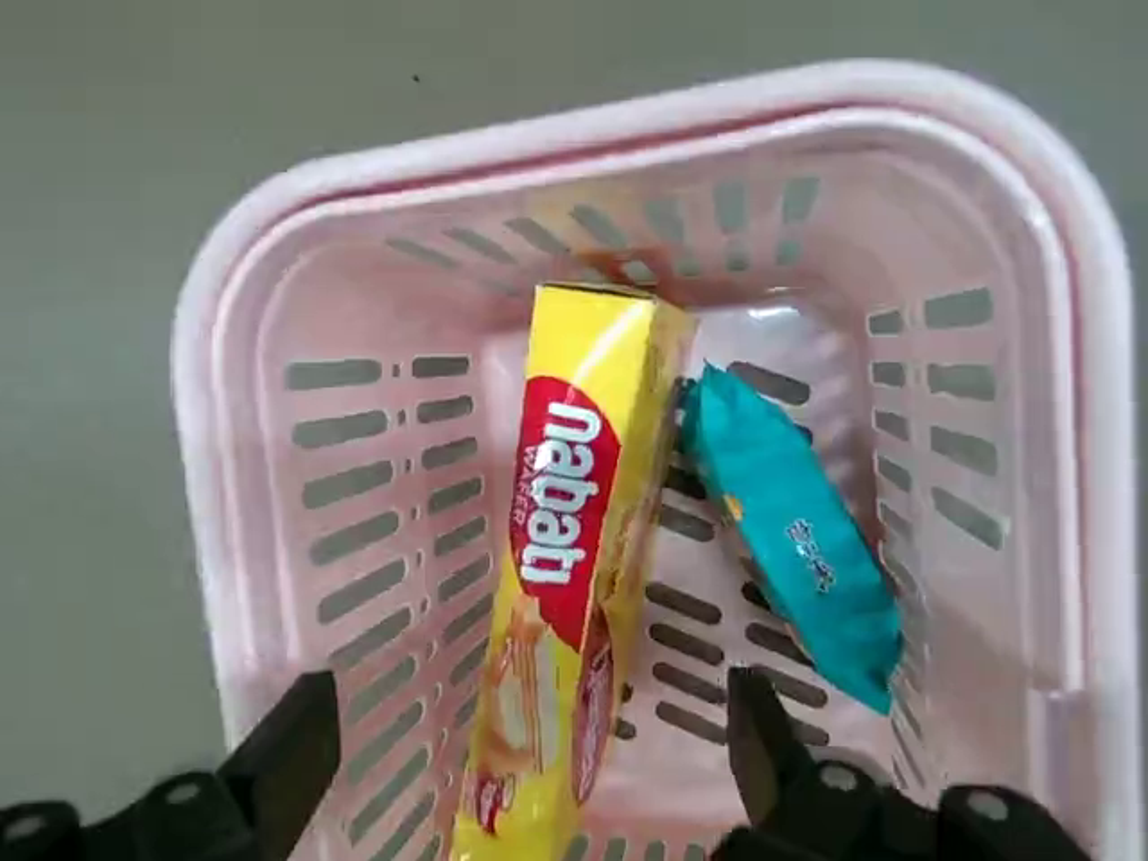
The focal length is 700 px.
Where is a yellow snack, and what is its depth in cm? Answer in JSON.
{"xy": [607, 345], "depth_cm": 20.1}
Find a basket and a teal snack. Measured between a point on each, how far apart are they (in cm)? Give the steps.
Basket: pixel (887, 243), depth ≈ 18.2 cm
Teal snack: pixel (759, 467), depth ≈ 24.0 cm
Gap across the image ≈ 6.5 cm
Depth gap = 24.0 - 18.2 = 5.8 cm
Distance = sqrt(gap across the image^2 + depth gap^2) = sqrt(6.5^2 + 5.8^2) = 8.7 cm
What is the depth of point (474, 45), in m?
0.29
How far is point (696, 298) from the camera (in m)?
0.28
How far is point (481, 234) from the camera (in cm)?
17.9
